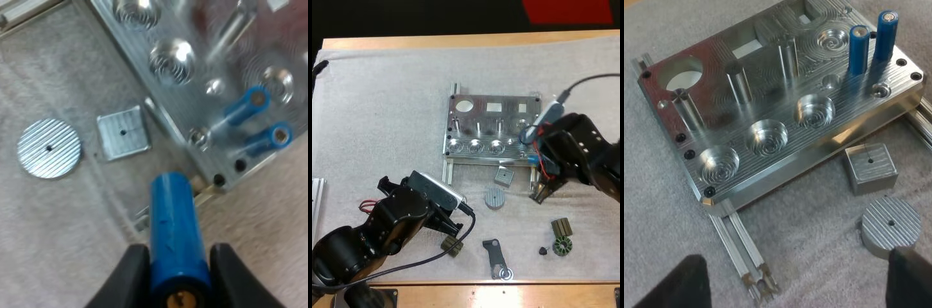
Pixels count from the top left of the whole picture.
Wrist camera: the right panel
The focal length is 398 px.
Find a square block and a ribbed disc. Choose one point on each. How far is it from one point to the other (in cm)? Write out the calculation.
Square block: pixel (871, 167), depth ≈ 37.4 cm
Ribbed disc: pixel (890, 223), depth ≈ 34.7 cm
Offset across the image ≈ 4.9 cm
Depth offset = 37.4 - 34.7 = 2.7 cm
Straight-line distance = √(offset across the image² + depth offset²) = √(4.9² + 2.7²) = 5.6 cm
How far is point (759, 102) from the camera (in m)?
0.393
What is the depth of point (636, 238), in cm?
40.0
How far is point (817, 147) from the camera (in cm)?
36.9
